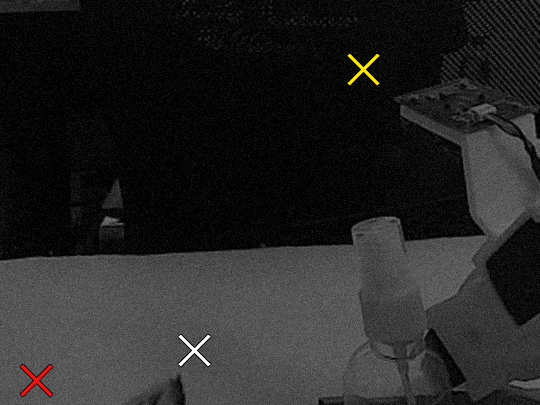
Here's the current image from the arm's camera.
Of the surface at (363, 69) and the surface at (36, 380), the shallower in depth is the surface at (36, 380).
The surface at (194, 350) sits 17 inches from the camera.
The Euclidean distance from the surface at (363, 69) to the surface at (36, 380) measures 15 inches.
